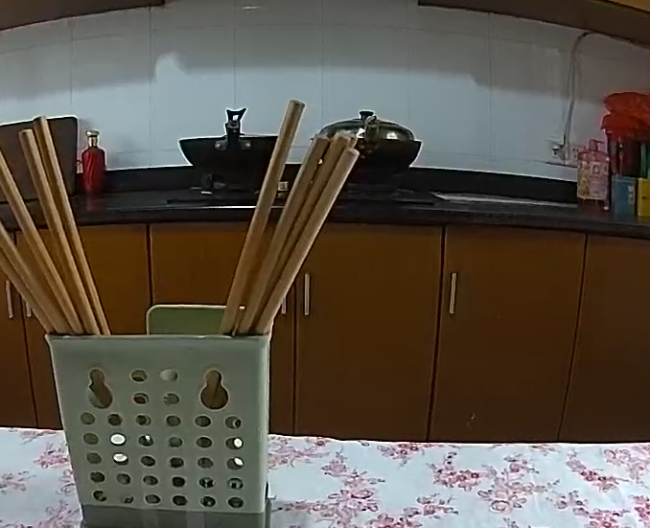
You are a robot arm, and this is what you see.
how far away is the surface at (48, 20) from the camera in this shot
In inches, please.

About 73.8 inches

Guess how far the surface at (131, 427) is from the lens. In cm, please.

About 32.8 centimeters

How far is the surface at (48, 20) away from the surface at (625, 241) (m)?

About 2.041 meters

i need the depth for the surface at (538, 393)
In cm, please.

About 158.7 centimeters

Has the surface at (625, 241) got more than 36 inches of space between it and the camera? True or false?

True

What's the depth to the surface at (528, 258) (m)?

About 1.523 meters

